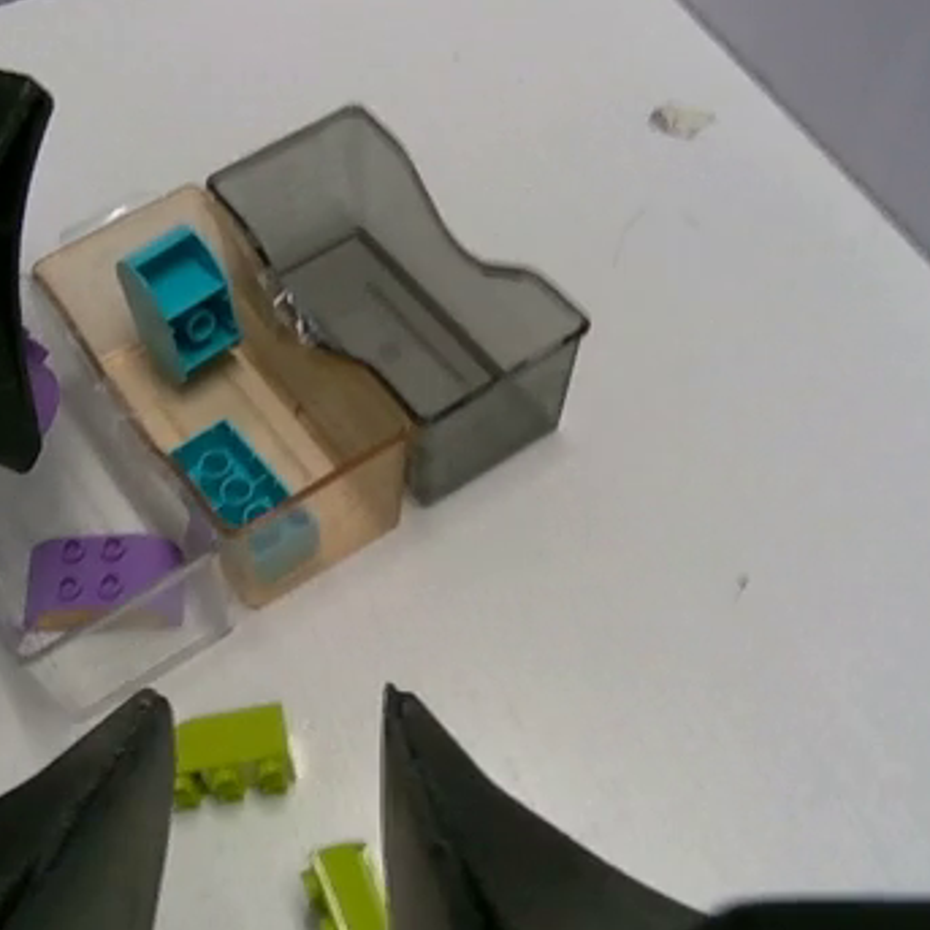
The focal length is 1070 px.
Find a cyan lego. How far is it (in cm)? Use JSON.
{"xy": [172, 283], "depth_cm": 43.3}
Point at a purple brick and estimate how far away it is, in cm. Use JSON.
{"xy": [82, 576], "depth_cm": 41.4}
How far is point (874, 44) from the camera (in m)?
0.471
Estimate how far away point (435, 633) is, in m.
0.420
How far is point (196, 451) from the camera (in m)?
0.434
